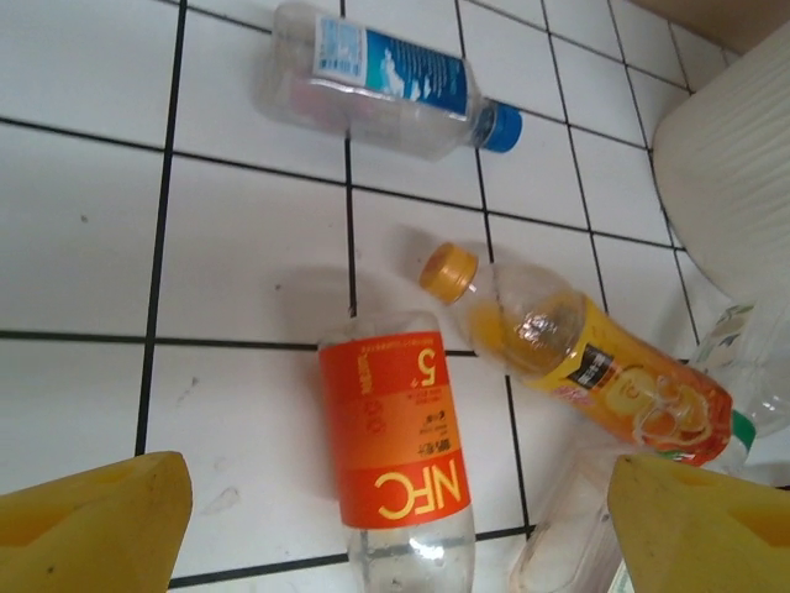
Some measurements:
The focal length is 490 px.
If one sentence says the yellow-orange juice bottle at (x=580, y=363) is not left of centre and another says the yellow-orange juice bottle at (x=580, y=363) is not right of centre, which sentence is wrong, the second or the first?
the second
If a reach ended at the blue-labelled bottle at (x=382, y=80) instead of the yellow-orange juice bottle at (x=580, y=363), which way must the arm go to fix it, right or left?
right
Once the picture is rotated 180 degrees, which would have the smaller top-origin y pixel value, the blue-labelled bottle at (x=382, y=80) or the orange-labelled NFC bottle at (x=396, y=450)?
the orange-labelled NFC bottle
